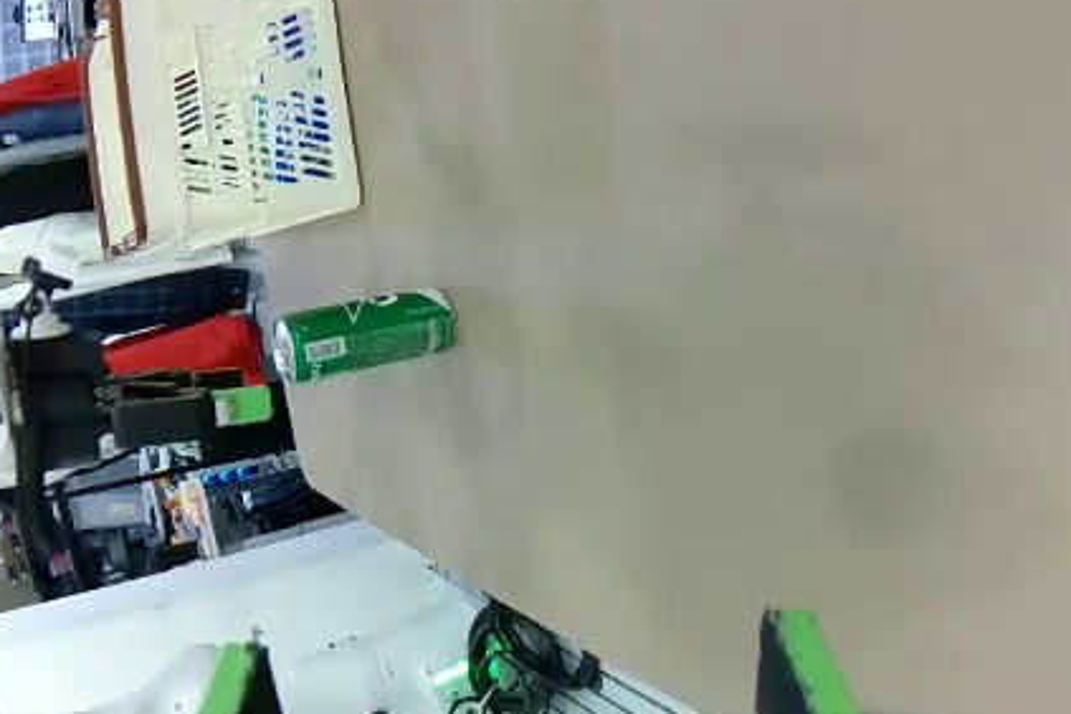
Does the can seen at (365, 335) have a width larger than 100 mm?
No

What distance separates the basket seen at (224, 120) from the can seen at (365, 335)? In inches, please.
10.0 in

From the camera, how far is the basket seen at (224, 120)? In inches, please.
28.8 in

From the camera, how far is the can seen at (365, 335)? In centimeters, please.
64.6 cm

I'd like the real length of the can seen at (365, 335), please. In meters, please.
0.137 m

